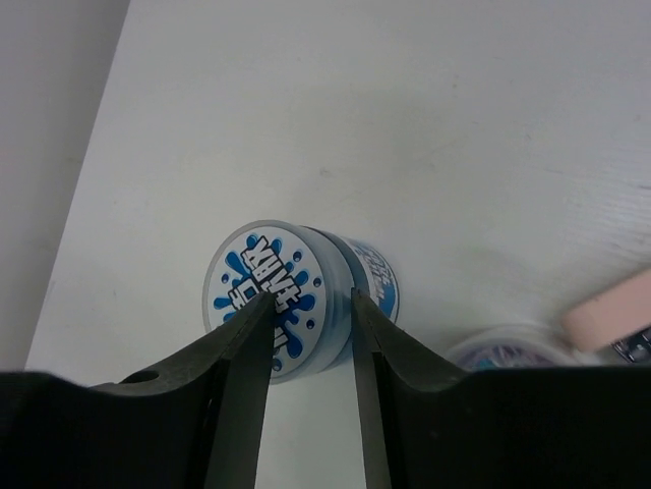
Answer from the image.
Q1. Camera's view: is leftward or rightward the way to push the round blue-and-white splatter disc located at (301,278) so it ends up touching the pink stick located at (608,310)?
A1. rightward

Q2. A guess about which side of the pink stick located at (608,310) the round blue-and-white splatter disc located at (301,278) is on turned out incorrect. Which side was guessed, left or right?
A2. right

